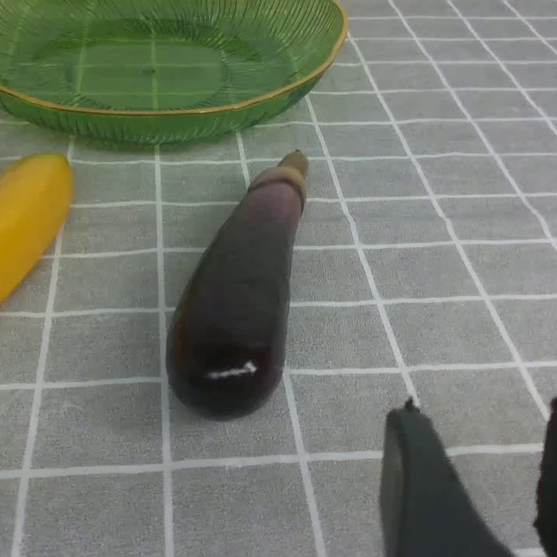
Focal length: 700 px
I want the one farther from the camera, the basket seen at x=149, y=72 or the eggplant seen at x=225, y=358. Of the pair the basket seen at x=149, y=72 and the eggplant seen at x=225, y=358, the one farther out is the basket.
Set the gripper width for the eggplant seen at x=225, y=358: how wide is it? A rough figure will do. The estimated width of the eggplant seen at x=225, y=358 is 4 centimetres.
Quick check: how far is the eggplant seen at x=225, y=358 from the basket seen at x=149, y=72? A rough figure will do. Taking depth into account, the eggplant seen at x=225, y=358 and the basket seen at x=149, y=72 are 28 centimetres apart.
